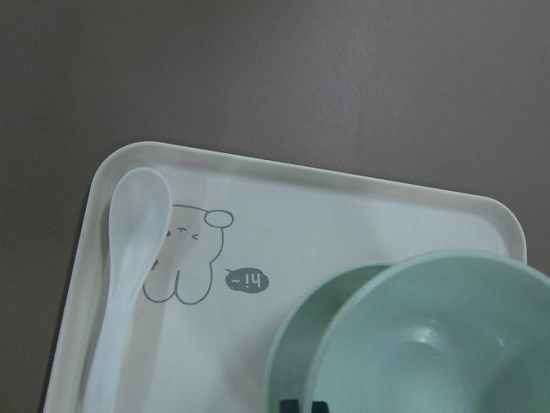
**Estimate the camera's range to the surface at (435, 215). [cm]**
30.3 centimetres

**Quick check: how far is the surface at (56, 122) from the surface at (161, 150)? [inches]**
2.8 inches

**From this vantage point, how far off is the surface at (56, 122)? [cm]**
26.0 centimetres

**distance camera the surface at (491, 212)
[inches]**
12.1 inches

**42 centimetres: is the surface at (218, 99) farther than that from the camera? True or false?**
False

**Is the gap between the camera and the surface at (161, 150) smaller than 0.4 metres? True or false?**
True

